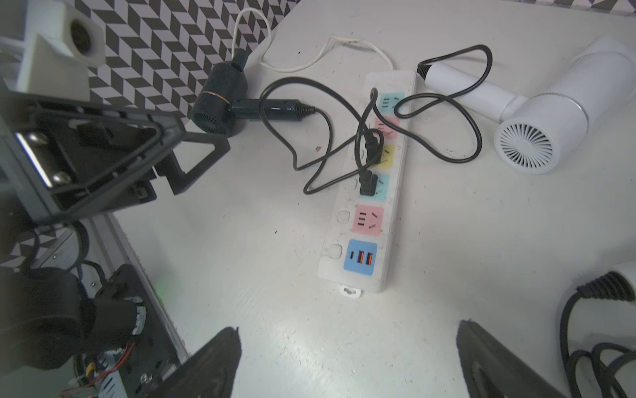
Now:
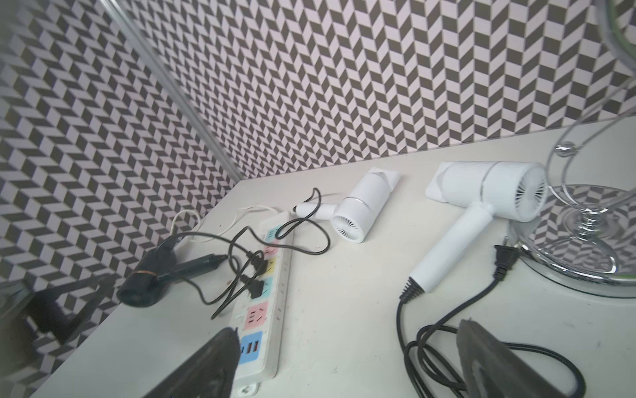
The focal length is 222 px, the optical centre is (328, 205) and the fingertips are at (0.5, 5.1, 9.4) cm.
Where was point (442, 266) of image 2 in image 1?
out of view
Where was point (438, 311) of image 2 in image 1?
[624, 326]
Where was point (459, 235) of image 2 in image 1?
out of view
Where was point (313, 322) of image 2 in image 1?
[436, 255]
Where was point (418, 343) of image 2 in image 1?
[592, 356]
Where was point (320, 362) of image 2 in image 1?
[440, 306]
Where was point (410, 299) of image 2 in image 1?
[597, 297]
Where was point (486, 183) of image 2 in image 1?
out of view
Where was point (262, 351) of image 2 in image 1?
[378, 270]
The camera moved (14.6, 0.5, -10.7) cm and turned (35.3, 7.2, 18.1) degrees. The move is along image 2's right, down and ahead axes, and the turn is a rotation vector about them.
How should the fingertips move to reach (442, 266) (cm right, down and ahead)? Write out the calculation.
Same point in image 1: out of view, so can't triangulate
Depth by eye ≈ 26.4 cm
Right of the camera ≈ 13.5 cm
Down from the camera ≈ 6.7 cm
Offset = (right, down, depth) - fingertips = (13.5, 6.7, 26.4) - (0.5, 5.1, 9.4) = (13.0, 1.6, 17.0) cm
Between the fingers? no
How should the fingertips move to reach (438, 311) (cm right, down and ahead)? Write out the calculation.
Same point in image 1: (624, 326)
Lens distortion: small
Corrected for the turn = (624, 326) rotated by (-35.3, -7.2, -18.1) degrees = (726, 392)
Parallax in x = 726 - 438 = 288 px
Pixels from centre = 726 - 328 = 398 px
Depth = (focal length · move right - pixels from centre · move ahead) / parallax = (222 · 14.6 - 398 · (-10.7)) / 288 = (3241.2 - (-4258.6)) / 288 = 7499.8 / 288 = 26.0 cm
Right of the camera ≈ 12.8 cm
Down from the camera ≈ 11.5 cm
Offset = (right, down, depth) - fingertips = (12.8, 11.5, 26.0) - (0.5, 5.1, 9.4) = (12.3, 6.4, 16.6) cm
Between the fingers? no
